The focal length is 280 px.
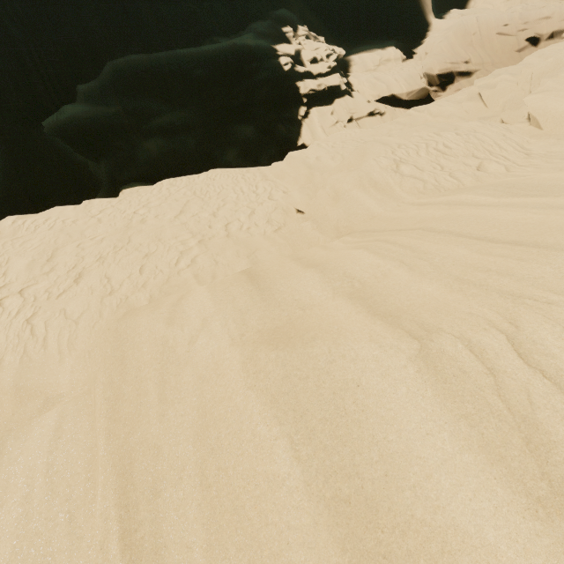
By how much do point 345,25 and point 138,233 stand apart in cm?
2589

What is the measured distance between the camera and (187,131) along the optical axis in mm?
16531

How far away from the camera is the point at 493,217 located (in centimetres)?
355

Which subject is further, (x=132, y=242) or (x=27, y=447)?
(x=132, y=242)

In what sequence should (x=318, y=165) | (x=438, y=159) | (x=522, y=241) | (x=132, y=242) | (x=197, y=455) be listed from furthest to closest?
1. (x=318, y=165)
2. (x=132, y=242)
3. (x=438, y=159)
4. (x=522, y=241)
5. (x=197, y=455)

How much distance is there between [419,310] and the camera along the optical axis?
2182mm

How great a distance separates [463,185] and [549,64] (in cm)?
643

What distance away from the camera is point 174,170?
623 inches

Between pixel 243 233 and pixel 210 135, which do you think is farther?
pixel 210 135

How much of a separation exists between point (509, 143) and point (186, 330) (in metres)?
8.01

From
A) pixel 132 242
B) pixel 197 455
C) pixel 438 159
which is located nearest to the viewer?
pixel 197 455

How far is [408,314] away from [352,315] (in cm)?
42

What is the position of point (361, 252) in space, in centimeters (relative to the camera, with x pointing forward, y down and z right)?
(324, -34, 92)

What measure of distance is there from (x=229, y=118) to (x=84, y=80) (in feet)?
29.1

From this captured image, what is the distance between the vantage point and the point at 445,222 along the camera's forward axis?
3.74m

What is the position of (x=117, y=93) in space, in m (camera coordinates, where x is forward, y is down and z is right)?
(15.95, -10.64, -9.30)

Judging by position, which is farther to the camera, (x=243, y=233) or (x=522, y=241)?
(x=243, y=233)

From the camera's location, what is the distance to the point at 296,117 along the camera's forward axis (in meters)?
17.8

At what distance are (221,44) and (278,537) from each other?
73.7 ft

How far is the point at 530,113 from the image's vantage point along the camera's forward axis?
23.4 ft

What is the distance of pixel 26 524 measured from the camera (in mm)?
2373

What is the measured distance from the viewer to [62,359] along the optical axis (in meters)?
5.26

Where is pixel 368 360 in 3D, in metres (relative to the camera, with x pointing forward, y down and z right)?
(1.84, 0.52, 0.57)
